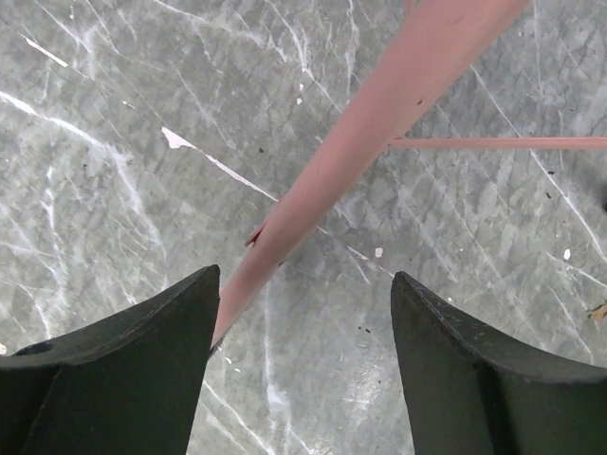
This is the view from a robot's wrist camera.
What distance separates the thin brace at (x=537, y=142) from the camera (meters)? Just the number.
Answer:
0.297
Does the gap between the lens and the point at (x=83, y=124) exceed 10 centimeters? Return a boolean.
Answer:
True
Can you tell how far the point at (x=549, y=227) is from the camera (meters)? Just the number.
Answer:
0.295
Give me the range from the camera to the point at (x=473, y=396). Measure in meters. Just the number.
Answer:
0.068
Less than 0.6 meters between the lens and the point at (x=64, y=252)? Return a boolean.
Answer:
True
